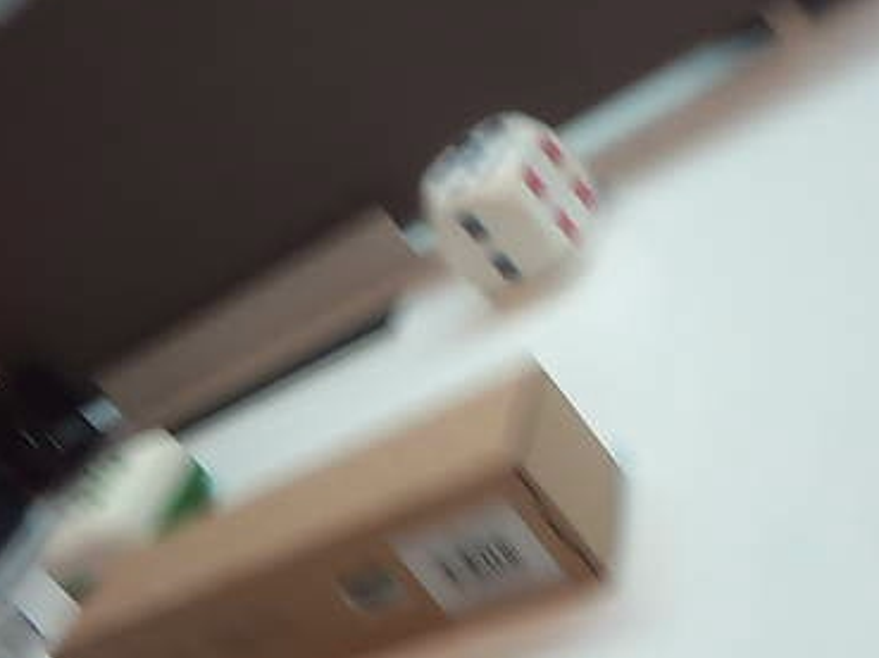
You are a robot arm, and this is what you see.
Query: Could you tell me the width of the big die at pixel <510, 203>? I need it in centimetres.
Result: roughly 10.2 centimetres
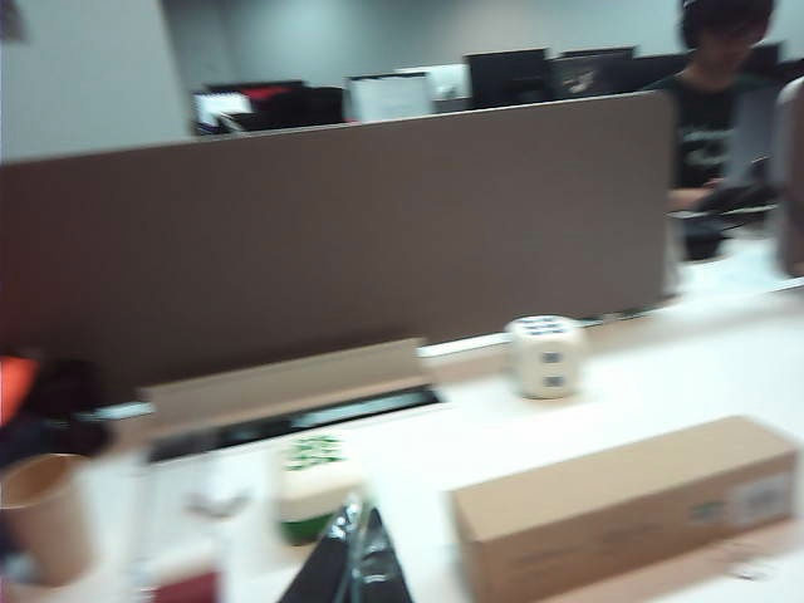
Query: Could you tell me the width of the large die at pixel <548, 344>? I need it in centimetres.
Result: roughly 8.9 centimetres
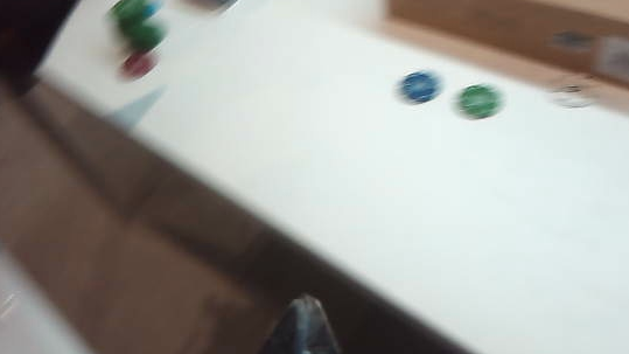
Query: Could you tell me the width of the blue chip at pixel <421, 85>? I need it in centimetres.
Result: roughly 3.5 centimetres
